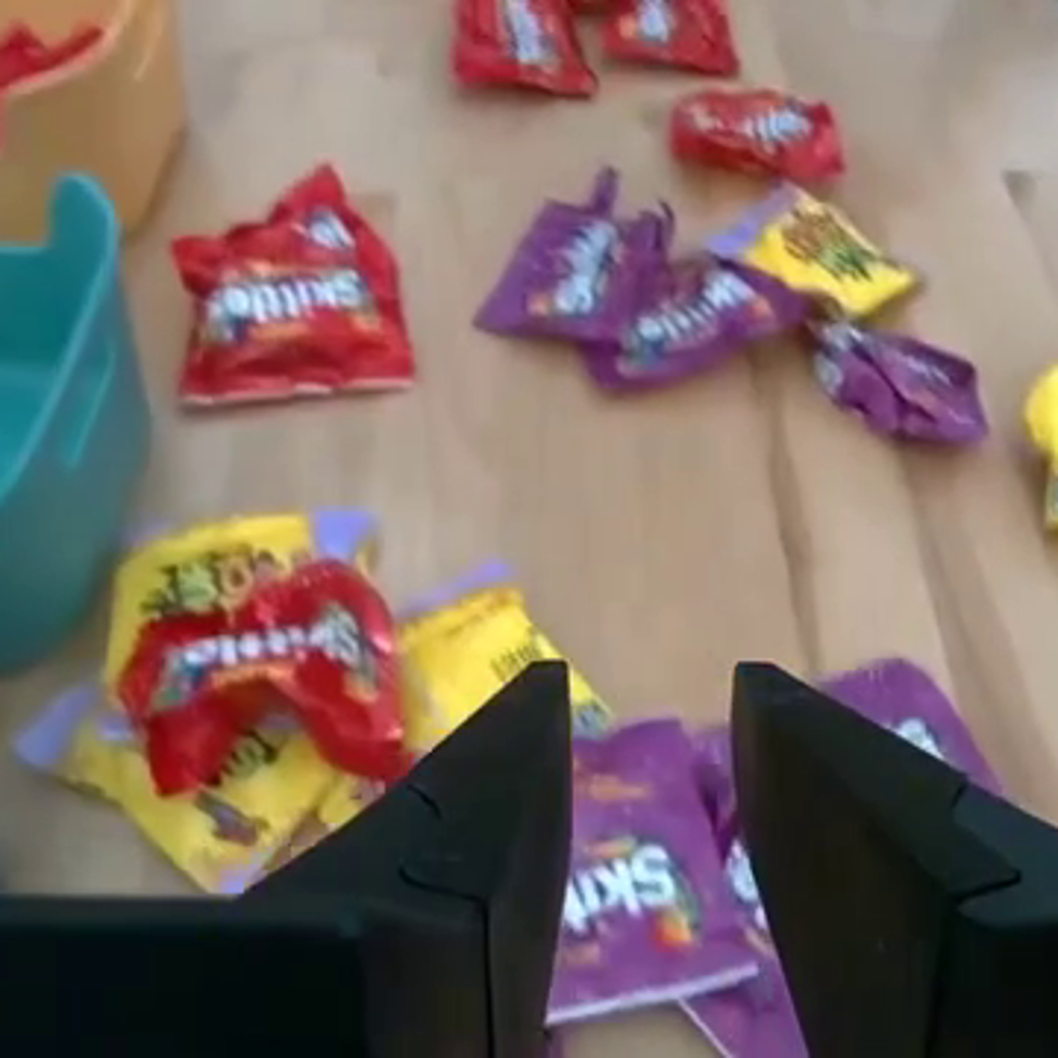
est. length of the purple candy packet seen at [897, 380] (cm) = 6.4
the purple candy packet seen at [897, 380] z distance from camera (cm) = 34.6
